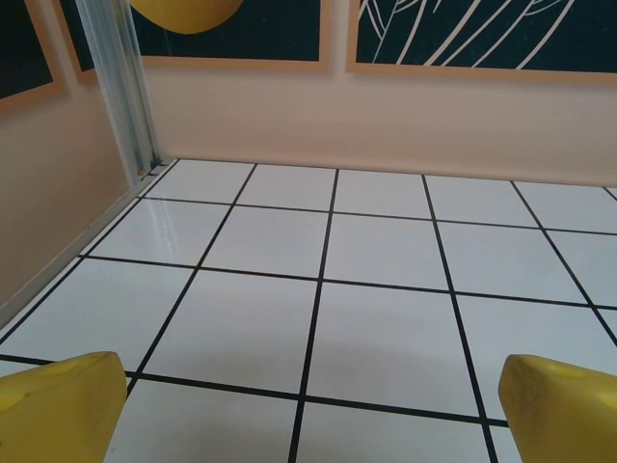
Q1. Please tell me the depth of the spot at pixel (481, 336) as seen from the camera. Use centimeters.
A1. roughly 25.2 centimetres

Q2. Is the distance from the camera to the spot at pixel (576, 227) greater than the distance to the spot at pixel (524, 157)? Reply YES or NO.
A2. NO

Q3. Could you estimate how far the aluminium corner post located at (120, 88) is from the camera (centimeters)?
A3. roughly 44.9 centimetres

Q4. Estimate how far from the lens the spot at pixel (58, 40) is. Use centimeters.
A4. roughly 38.1 centimetres

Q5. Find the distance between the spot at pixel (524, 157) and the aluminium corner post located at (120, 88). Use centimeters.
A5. roughly 49.2 centimetres

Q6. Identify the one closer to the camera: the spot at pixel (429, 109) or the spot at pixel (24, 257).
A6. the spot at pixel (24, 257)

